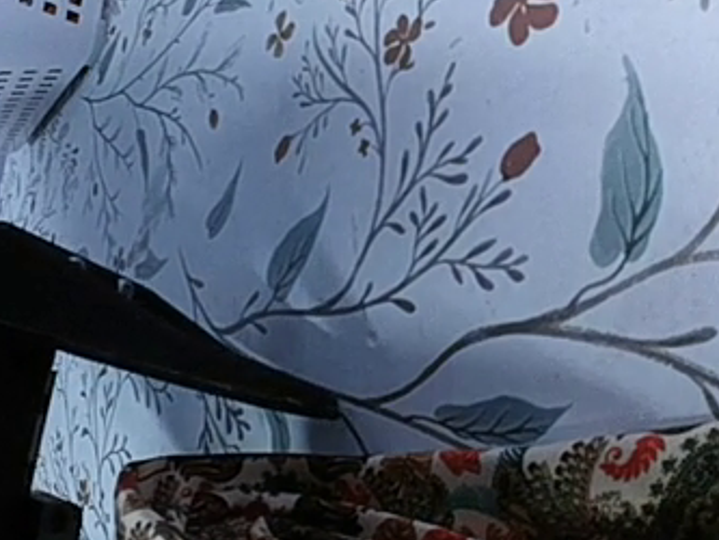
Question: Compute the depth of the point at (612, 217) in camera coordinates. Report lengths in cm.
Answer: around 10.8 centimeters

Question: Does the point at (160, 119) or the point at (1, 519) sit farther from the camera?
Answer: the point at (160, 119)

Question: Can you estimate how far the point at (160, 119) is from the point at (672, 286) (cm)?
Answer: around 22.0 centimeters

